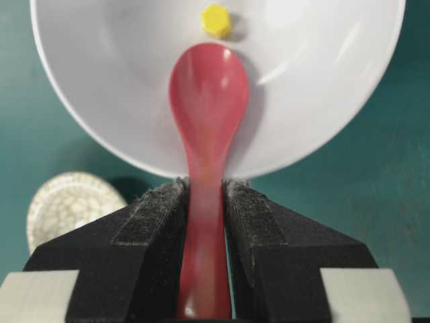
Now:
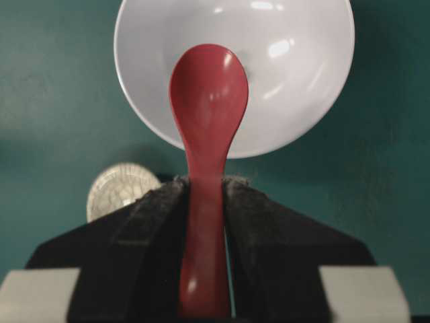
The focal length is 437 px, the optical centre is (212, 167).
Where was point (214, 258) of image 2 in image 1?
moved
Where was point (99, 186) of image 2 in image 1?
[40, 202]
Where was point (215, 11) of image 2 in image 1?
out of view
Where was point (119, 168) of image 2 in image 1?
[66, 179]
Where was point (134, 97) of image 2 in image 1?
[66, 92]
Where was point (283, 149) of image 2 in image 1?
hidden
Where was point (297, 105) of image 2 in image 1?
[312, 91]
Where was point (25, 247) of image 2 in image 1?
out of view
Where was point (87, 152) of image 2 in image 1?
[26, 144]
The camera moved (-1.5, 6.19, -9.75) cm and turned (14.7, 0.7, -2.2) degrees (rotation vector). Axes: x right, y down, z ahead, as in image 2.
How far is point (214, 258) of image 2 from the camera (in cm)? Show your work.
In image 1: it moved, so can't triangulate
Estimated depth ≈ 14.9 cm
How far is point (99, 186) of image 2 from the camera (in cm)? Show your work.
In image 1: (40, 202)
Lens distortion: small
Corrected for the turn = (40, 202) rotated by (-14.7, -0.7, 2.2) degrees = (21, 313)
Disparity in y = 313 − 186 = 127 px
Pixels from centre = 313 − 167 = 146 px
Depth = (focal length × move down − pixels from centre × move ahead) / disparity = (437 × 6.19 − 146 × (-9.75)) / 127 = (2705.03 − (-1423.5)) / 127 = 4128.53 / 127 = 32.5 cm
